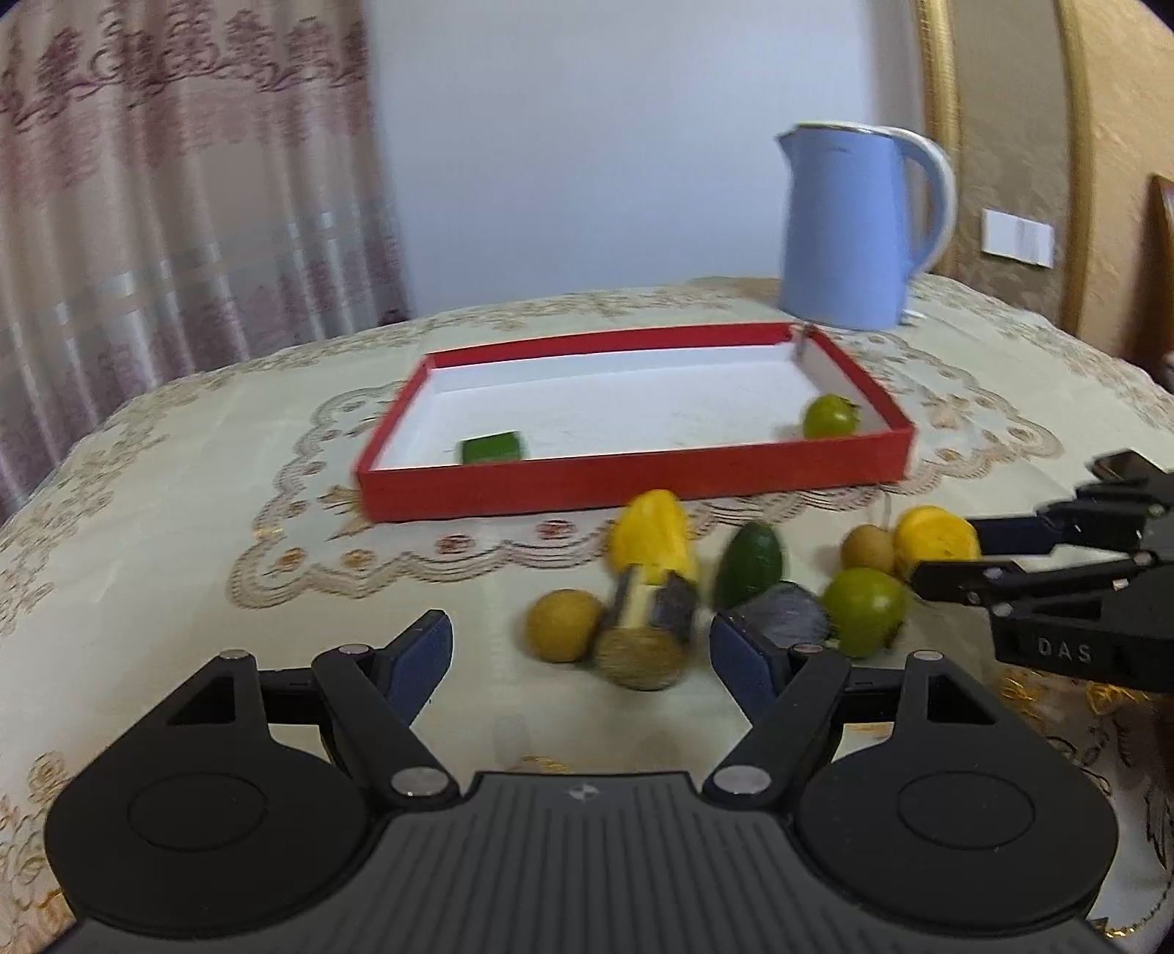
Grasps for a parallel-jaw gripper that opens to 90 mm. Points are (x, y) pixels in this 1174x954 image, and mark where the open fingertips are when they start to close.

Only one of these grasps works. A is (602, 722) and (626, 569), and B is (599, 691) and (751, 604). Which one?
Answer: A

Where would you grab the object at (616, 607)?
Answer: [[652, 707], [704, 602]]

